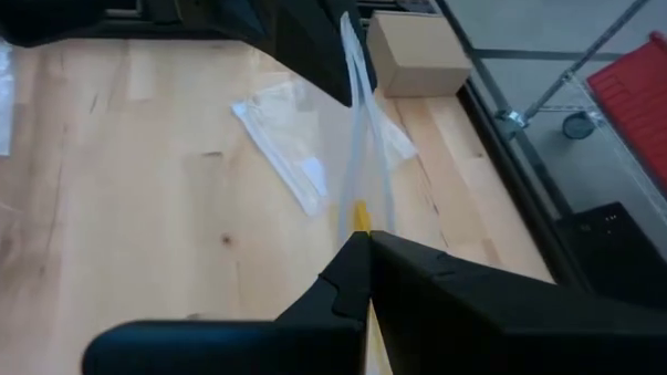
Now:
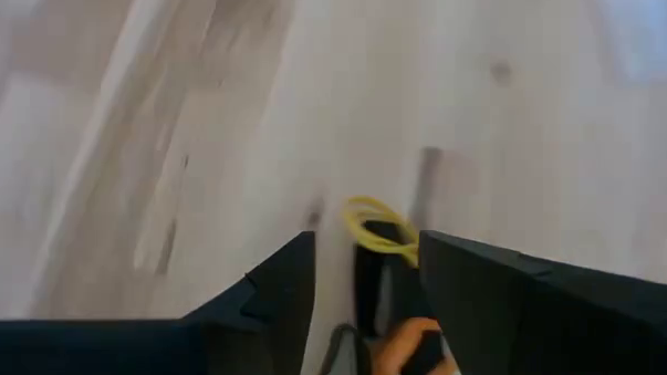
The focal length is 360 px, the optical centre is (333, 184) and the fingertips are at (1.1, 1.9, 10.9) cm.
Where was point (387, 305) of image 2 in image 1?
out of view
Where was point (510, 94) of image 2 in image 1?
[240, 251]
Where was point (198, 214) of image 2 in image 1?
out of view
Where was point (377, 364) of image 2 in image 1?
out of view
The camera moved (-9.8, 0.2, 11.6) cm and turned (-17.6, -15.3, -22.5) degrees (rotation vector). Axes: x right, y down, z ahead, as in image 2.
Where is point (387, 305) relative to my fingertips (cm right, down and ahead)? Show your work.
Same point in image 1: out of view, so can't triangulate
Depth by eye ≈ 17.3 cm
Right of the camera = (x - centre x) × depth / focal length = (387 - 333) × 17.3 / 360 = 2.6 cm
Down from the camera = (y - centre y) × depth / focal length = (305 - 184) × 17.3 / 360 = 5.8 cm
From the fingertips = (right, down, depth) - fingertips = (2.6, 5.8, 17.3) - (1.1, 1.9, 10.9) = (1.5, 3.9, 6.4) cm
Between the fingers? no
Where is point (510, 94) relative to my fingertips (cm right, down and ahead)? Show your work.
Same point in image 1: (240, 251)
Lens distortion: small
With the camera's turn undone = (240, 251) rotated by (17.6, 15.3, 22.5) degrees = (340, 120)
Shift in x = 340 - 510 = -170 px
Pixels from centre = 340 - 333 = 7 px
Depth = (focal length × move right - pixels from centre × move ahead) / shift = (360 × (-9.8) - 7 × 11.6) / (-170) = (-3528 - 81.2) / (-170) = -3609.2 / (-170) = 21.2 cm
Right of the camera = (x - centre x) × depth / focal length = (510 - 333) × 21.2 / 360 = 10.4 cm
Down from the camera = (y - centre y) × depth / focal length = (94 - 184) × 21.2 / 360 = -5.3 cm
From the fingertips = (right, down, depth) - fingertips = (10.4, -5.3, 21.2) - (1.1, 1.9, 10.9) = (9.3, -7.2, 10.3) cm
Between the fingers? no
